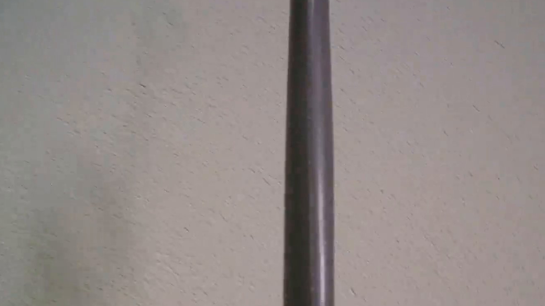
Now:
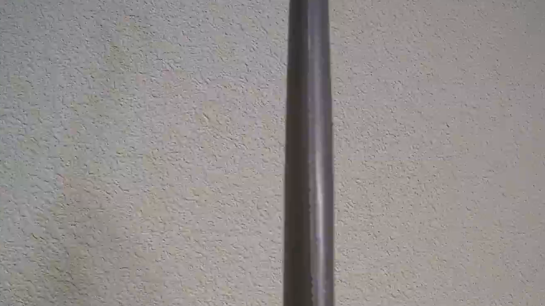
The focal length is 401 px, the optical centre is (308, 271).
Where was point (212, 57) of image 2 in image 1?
[368, 231]
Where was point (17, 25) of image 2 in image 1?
[182, 165]
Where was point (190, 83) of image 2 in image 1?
[344, 256]
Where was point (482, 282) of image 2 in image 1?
out of view
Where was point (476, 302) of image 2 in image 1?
out of view
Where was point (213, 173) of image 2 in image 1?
out of view
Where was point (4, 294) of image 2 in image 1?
out of view
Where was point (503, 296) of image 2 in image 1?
out of view
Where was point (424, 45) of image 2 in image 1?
out of view
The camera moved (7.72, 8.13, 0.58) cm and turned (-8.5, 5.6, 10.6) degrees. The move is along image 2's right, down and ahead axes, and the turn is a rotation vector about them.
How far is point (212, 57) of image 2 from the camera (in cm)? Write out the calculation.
In image 1: (368, 231)
Lens distortion: too large to triangulate
Depth by eye ≈ 28.9 cm
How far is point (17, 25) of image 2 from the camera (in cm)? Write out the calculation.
In image 1: (182, 165)
Lens distortion: too large to triangulate
Depth by eye ≈ 24.0 cm
